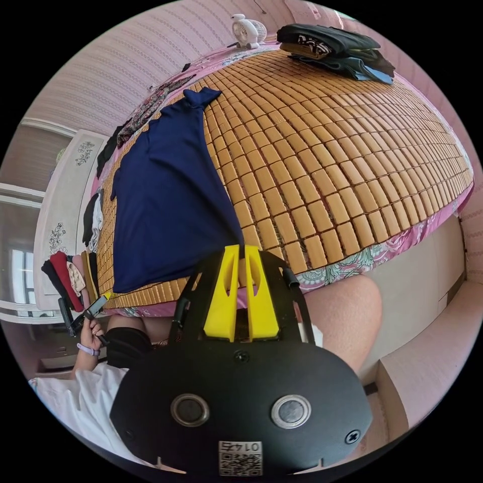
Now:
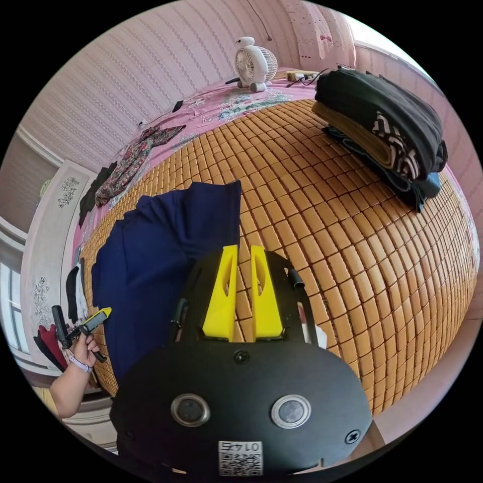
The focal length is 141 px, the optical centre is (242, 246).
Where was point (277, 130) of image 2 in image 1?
[261, 62]
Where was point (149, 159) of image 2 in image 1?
[167, 99]
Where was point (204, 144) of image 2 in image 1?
[211, 77]
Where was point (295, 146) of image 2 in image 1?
[270, 65]
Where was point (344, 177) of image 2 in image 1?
[298, 70]
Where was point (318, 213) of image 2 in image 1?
[278, 81]
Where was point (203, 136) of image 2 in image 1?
[210, 74]
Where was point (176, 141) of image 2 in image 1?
[190, 82]
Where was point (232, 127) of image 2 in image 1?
[231, 66]
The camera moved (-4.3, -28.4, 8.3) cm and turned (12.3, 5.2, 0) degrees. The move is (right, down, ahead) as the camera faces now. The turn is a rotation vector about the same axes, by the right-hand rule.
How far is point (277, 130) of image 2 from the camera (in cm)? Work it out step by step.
Same point in image 1: (261, 62)
Lens distortion: too large to triangulate
Depth by eye ≈ 24.7 cm
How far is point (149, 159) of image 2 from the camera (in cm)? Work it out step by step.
Same point in image 1: (167, 99)
Lens distortion: too large to triangulate
Depth by eye ≈ 41.6 cm
